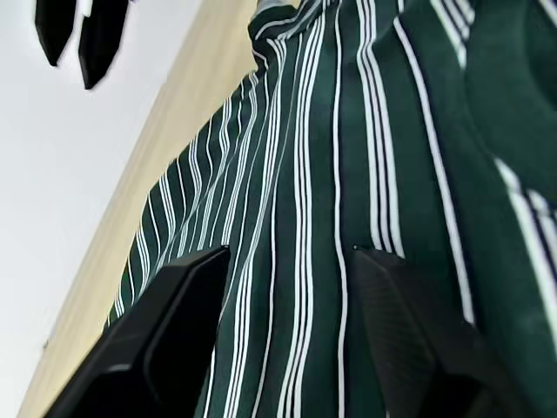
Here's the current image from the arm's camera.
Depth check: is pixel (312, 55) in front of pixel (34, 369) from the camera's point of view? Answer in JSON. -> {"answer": true}
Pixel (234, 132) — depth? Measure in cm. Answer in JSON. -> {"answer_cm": 25.5}
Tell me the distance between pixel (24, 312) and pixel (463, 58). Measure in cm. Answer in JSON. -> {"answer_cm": 80.6}
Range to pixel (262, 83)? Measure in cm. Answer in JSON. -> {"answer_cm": 24.5}
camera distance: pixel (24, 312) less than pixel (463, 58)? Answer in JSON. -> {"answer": false}
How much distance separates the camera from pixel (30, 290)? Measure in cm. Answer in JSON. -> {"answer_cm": 56.7}
